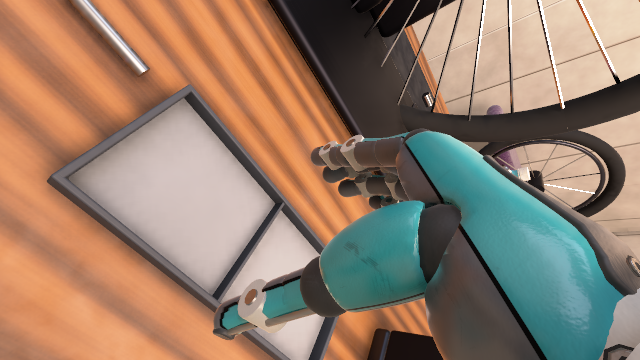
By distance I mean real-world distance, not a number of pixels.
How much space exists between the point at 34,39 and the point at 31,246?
0.526 ft

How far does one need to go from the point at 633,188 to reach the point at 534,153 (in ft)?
1.89

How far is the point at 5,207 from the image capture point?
0.20 m

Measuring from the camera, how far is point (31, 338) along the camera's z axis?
7.81 inches

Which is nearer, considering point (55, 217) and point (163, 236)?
point (55, 217)

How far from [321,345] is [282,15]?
0.47m

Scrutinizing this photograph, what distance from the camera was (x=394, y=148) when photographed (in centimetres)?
9.2

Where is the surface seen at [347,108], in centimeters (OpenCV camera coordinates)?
(4.8, -12.5, 50.9)

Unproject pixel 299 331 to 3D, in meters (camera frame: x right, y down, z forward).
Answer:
(-0.026, 0.191, 0.367)

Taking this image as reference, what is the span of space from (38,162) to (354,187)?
241mm

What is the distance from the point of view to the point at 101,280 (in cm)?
23.2

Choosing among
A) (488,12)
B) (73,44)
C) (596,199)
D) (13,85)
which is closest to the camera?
(13,85)

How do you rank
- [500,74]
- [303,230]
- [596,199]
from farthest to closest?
1. [500,74]
2. [596,199]
3. [303,230]

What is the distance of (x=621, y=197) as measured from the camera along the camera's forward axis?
1.81 metres

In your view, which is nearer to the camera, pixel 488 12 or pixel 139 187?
pixel 139 187

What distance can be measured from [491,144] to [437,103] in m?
0.42

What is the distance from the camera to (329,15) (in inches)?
20.40

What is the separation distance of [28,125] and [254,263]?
23.0 cm

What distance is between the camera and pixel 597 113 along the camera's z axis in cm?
51.6

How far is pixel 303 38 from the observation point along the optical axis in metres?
0.45

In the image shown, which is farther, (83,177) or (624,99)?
(624,99)

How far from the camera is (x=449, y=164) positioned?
0.07m

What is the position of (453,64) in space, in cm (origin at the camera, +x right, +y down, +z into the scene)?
(77.2, -66.8, 168.0)
